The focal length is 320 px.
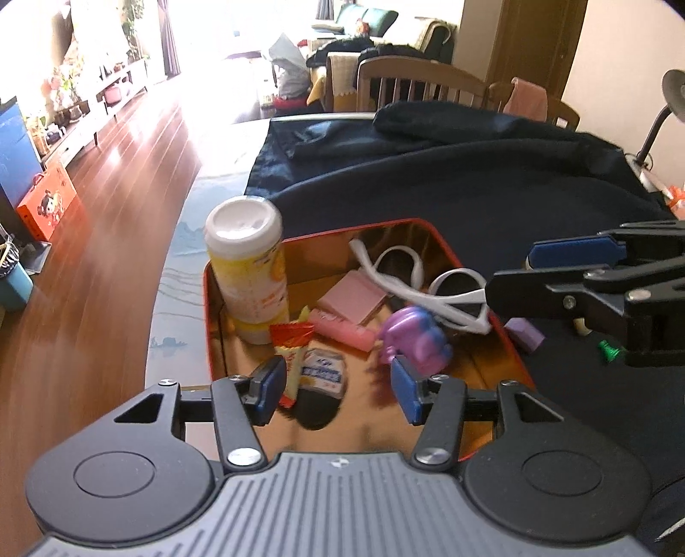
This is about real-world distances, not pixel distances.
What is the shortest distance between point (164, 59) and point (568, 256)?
16.006 ft

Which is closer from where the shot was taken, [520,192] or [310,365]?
[310,365]

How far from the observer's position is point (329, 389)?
20.6cm

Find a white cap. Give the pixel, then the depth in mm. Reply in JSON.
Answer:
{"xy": [245, 227], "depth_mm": 168}

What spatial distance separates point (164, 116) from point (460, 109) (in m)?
3.013

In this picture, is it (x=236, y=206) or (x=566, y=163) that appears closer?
(x=236, y=206)

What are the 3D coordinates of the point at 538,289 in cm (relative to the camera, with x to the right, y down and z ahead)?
(8.3, 0.2, 11.4)

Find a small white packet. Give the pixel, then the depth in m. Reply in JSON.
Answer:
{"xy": [323, 375], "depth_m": 0.211}

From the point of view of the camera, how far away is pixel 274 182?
38.7 centimetres

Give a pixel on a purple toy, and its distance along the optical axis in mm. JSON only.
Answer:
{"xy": [416, 339], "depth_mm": 197}

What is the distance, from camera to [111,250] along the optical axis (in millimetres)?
1347

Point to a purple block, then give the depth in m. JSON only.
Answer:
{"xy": [525, 334], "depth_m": 0.249}

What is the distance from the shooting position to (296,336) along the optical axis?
213 millimetres

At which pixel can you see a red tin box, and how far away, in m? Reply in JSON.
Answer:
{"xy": [432, 228], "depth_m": 0.253}

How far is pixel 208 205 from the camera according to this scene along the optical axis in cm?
36.0

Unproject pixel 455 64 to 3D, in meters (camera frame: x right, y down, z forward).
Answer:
(0.803, -1.513, 1.702)

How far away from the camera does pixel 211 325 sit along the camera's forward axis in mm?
203

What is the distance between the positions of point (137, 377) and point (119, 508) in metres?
1.192

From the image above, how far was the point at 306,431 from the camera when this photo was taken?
0.208 m

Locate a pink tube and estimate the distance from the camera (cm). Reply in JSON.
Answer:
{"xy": [343, 328], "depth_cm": 23.7}

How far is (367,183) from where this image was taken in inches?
13.86

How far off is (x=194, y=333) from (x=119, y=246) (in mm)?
1516

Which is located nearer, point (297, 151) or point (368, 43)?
point (297, 151)
